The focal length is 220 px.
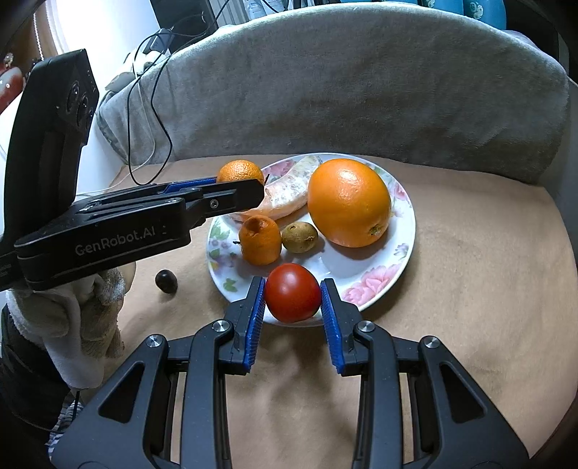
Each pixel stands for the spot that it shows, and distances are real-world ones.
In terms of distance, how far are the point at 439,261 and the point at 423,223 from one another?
4.1cm

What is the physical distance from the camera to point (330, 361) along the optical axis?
0.429 feet

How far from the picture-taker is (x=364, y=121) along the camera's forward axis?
218 millimetres

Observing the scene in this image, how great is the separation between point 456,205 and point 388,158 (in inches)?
4.06

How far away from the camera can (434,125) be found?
0.184 m

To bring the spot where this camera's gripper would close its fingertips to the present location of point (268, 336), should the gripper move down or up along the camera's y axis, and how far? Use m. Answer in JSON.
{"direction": "down", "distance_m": 0.045}

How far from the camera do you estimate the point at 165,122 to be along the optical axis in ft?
1.015

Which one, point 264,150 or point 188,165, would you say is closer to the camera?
point 264,150

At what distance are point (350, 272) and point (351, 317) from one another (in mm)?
80

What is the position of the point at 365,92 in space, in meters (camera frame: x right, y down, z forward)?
(0.077, -0.139, 0.189)

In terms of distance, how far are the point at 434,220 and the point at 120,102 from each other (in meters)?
0.528

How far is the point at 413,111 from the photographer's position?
18.3 cm

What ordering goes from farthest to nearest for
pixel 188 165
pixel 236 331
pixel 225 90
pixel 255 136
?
pixel 188 165 → pixel 255 136 → pixel 225 90 → pixel 236 331

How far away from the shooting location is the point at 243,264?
183mm

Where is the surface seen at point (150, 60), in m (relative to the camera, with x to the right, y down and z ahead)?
(-0.260, -0.314, 0.266)

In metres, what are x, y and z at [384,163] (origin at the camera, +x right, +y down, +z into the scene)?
(0.113, -0.078, 0.243)

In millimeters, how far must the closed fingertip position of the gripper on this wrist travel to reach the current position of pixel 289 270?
21

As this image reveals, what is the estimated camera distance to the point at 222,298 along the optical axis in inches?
7.25

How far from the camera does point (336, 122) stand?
0.233 metres

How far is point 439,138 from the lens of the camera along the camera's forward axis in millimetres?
192

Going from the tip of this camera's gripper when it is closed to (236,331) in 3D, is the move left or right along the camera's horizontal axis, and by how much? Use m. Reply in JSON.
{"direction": "left", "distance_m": 0.021}

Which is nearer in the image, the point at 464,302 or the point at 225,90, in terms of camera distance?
the point at 464,302

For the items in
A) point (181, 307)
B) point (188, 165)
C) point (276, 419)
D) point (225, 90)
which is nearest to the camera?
point (276, 419)

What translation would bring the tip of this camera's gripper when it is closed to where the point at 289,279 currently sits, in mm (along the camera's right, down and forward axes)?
(-1, -11, -20)

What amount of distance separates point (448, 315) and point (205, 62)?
35.6 centimetres

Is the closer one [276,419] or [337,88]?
[276,419]
